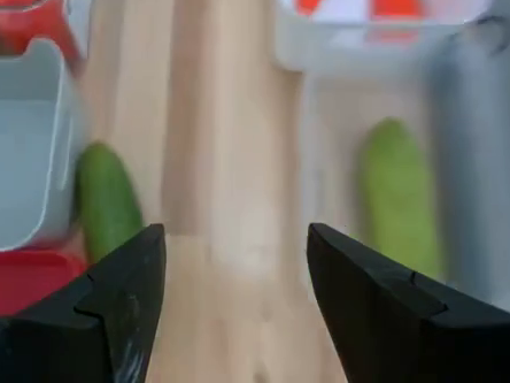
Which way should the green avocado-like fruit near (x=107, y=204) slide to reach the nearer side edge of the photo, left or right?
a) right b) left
b
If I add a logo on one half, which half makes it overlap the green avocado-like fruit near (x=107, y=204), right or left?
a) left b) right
a
